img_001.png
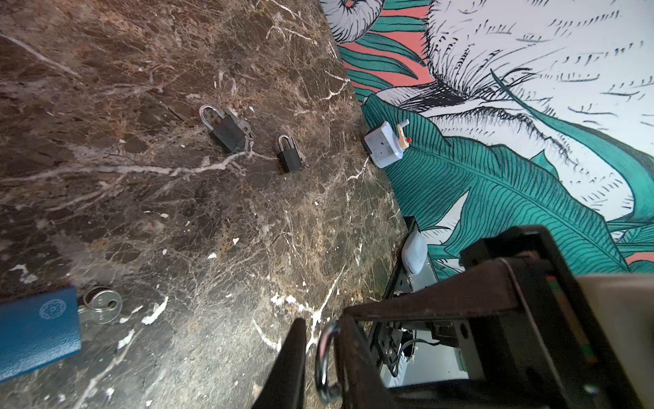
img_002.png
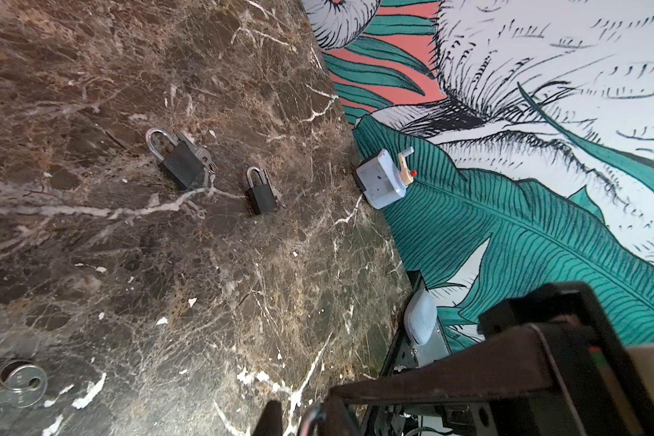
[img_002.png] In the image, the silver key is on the left.
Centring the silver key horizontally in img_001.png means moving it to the right.
